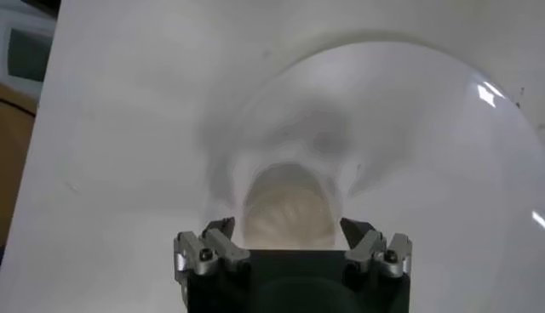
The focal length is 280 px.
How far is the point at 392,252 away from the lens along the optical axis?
0.154 m

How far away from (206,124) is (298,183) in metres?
0.101

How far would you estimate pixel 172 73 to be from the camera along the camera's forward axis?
0.258 meters

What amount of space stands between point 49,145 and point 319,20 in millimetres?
275

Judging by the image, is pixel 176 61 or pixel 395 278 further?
pixel 176 61

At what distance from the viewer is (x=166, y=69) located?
0.845 feet

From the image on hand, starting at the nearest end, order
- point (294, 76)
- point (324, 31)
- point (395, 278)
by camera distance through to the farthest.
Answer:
point (395, 278) < point (294, 76) < point (324, 31)

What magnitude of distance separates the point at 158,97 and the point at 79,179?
0.340 feet

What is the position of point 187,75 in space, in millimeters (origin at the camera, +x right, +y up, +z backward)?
(-82, 77, -259)

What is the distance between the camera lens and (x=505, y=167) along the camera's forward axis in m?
0.259

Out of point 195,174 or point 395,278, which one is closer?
point 395,278

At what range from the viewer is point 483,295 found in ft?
0.888

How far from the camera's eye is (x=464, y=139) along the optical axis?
0.261m

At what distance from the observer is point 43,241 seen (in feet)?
0.822

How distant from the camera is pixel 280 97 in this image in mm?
244

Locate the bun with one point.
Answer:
(289,208)

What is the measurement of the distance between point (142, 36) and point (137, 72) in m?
0.034

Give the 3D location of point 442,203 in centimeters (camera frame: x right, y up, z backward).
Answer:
(16.1, -4.5, -26.8)
